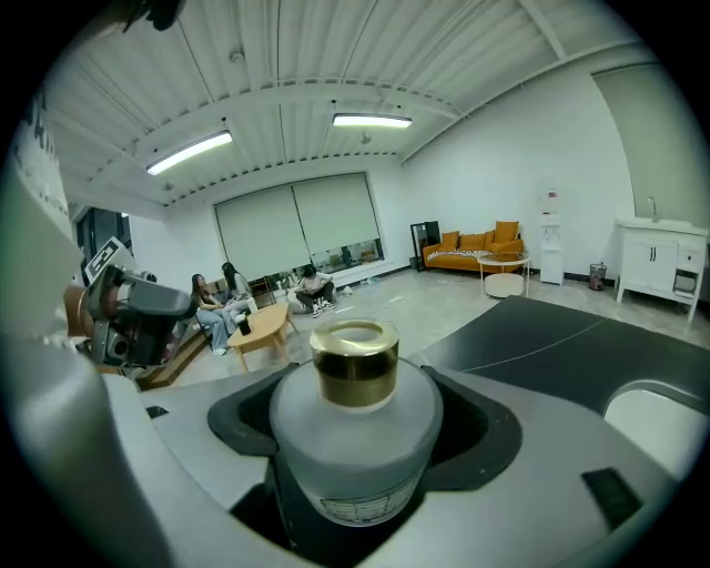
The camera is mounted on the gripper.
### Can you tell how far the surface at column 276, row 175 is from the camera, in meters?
3.01 m.

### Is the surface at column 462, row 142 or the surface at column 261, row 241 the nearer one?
The surface at column 462, row 142.

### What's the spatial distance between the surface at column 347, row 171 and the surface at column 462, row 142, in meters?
2.44 m.

